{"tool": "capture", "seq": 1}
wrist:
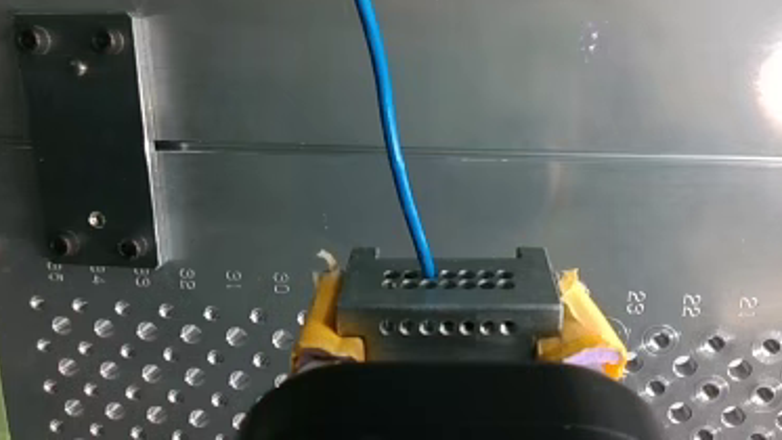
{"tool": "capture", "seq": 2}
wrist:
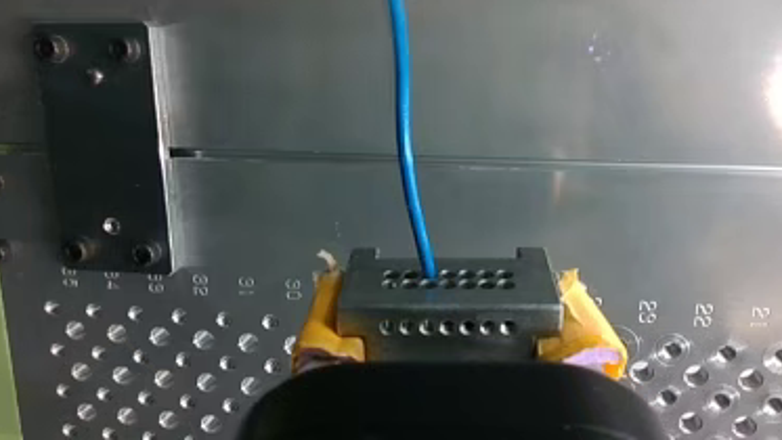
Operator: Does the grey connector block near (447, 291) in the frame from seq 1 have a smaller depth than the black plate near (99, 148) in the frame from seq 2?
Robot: Yes
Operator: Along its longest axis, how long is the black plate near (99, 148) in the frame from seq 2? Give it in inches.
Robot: 3.8 in
